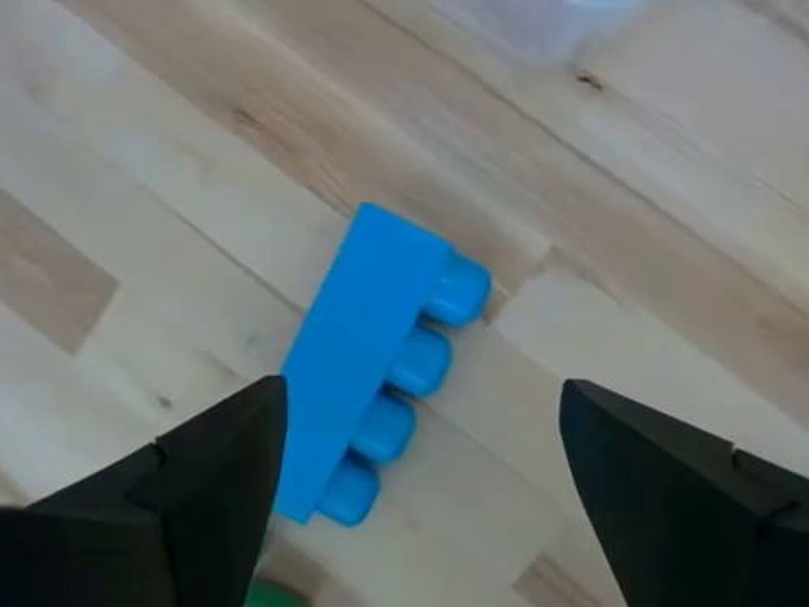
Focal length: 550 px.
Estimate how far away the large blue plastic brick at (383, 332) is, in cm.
22.2
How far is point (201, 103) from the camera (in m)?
0.243
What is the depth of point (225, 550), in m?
0.076
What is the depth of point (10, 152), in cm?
26.0
